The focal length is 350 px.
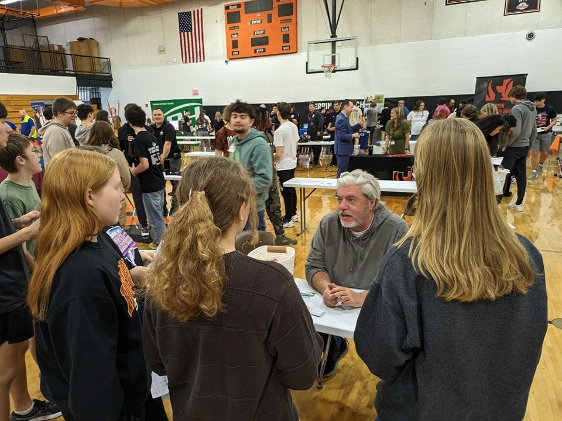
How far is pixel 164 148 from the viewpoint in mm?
5086

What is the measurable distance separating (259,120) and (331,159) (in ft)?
20.2

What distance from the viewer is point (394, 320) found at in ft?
2.97

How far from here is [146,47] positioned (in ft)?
46.5

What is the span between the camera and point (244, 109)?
329 centimetres

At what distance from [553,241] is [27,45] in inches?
824

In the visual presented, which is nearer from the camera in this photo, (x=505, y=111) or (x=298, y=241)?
(x=298, y=241)

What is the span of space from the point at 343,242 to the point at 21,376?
6.02 ft

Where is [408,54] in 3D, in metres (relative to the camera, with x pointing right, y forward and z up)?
(3.81, 10.50, 4.67)

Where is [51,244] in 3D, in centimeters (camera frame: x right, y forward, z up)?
(-67, 102, -10)

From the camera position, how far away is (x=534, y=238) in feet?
14.3

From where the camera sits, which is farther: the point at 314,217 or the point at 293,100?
the point at 293,100

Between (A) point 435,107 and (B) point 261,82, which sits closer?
(A) point 435,107

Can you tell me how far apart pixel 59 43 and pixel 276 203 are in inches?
686

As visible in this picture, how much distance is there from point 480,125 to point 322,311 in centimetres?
391

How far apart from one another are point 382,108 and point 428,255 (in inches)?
425

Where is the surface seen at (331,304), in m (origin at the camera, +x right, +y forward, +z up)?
(0.25, 1.73, -0.46)

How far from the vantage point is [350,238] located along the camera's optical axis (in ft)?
6.68

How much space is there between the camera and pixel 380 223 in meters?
1.99

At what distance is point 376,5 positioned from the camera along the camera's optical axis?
10562 millimetres

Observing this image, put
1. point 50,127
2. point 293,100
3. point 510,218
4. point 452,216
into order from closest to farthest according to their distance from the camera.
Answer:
point 452,216
point 50,127
point 510,218
point 293,100

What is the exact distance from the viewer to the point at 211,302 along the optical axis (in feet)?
2.65

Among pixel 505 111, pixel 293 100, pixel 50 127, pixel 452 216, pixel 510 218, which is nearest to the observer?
pixel 452 216
